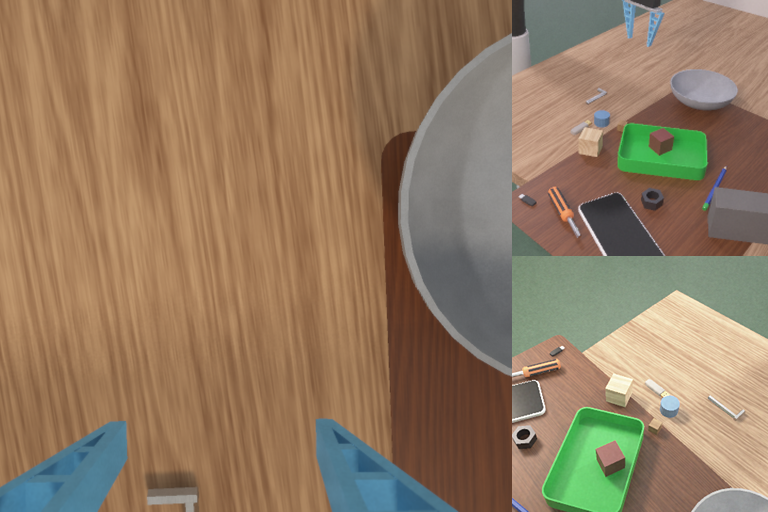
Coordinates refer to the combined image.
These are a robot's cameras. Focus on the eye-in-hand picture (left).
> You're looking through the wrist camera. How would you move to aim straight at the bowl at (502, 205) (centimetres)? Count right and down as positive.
(+12.9, -7.2)
